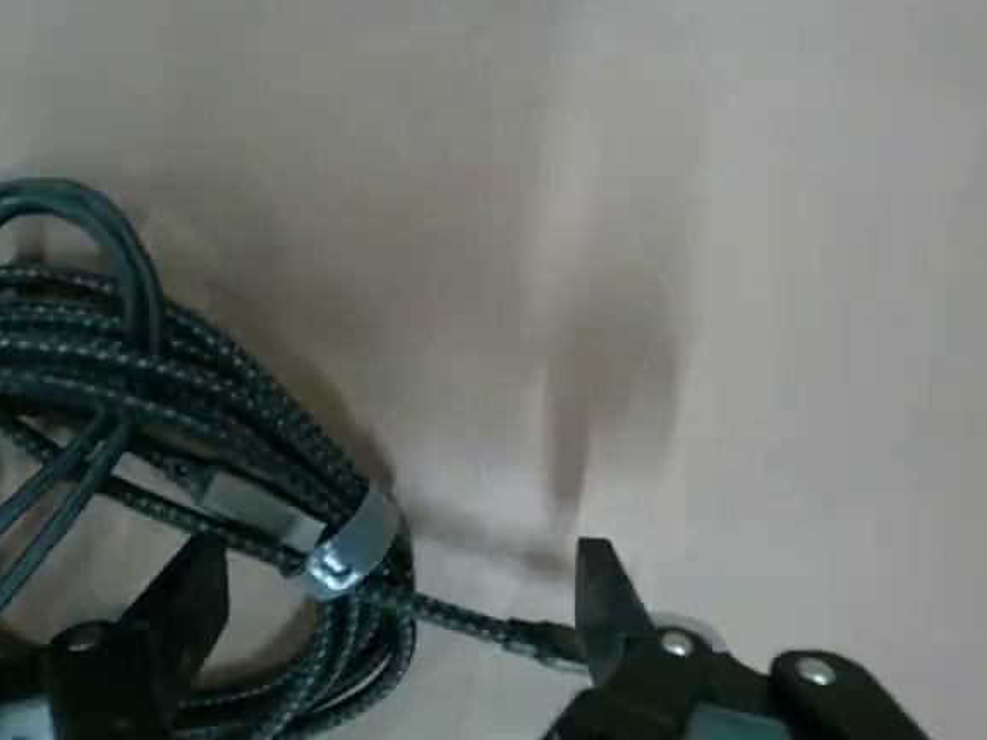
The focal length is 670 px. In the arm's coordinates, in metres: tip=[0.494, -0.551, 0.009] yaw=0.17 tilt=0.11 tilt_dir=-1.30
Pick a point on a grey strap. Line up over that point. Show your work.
Grey strap: pixel (352, 546)
Going straight down, the gripper lands at: (407, 539)
Error right in the picture: about -0.011 m
Error up in the picture: about 0.006 m
Picture right, in the arm's axes = (cos(yaw), sin(yaw)) = (cos(0.17), sin(0.17)) = (0.986, 0.169)
Picture up, in the arm's axes = (-sin(yaw), cos(yaw)) = (-0.169, 0.986)
Move = error right * picture right + error up * picture up = -0.011 * (0.986, 0.169) + 0.006 * (-0.169, 0.986) = (-0.012, 0.004) m
New position = tip + move = (0.494, -0.551) + (-0.012, 0.004) = (0.482, -0.547) m
Distance to move = sqrt((-0.012)^2 + 0.004^2) = 0.013 m
Lined up to begin with (within 0.02 m)? 0.013 < 0.02, so yes
